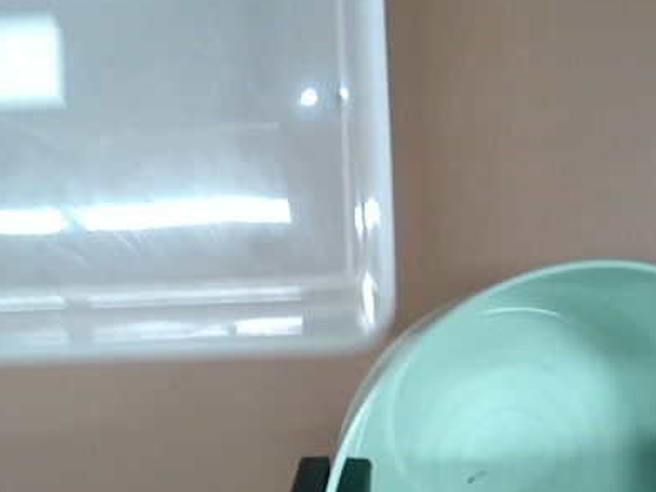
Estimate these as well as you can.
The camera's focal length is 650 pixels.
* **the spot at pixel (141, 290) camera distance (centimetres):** 29.3
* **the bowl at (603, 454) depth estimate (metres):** 0.185
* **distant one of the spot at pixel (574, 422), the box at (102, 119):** box at (102, 119)
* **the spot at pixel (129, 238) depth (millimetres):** 293
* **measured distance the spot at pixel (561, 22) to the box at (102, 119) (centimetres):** 20.6
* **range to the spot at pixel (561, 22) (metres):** 0.281
